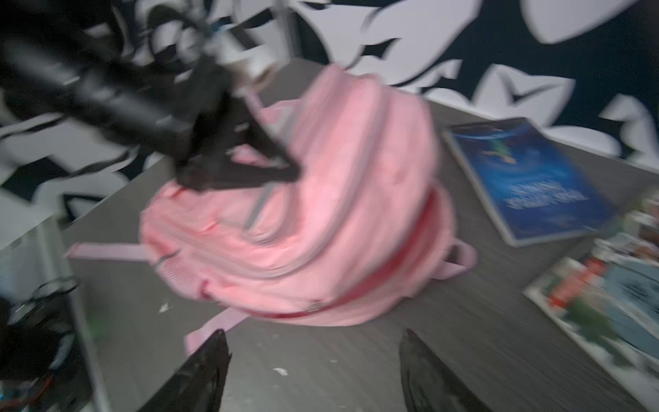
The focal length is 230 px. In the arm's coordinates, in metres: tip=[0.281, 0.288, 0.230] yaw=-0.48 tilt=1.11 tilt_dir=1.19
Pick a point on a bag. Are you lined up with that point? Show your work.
Bag: pixel (314, 251)
Going straight down, the gripper lands at: (351, 370)
Error right in the image ≈ -0.015 m
Error up in the image ≈ 0.076 m
Image right, in the arm's axes = (cos(yaw), sin(yaw)) = (cos(-0.48), sin(-0.48)) = (0.887, -0.462)
Image up, in the arm's axes = (-sin(yaw), cos(yaw)) = (0.462, 0.887)
Move = error right * image right + error up * image up = -0.015 * (0.887, -0.462) + 0.076 * (0.462, 0.887) = (0.022, 0.074) m
Goal = tip + move = (0.281, 0.288) + (0.022, 0.074) = (0.303, 0.362) m
Length of the move = sqrt(0.022^2 + 0.074^2) = 0.077 m
Lined up (within 0.02 m)? 0.077 >= 0.02, so no
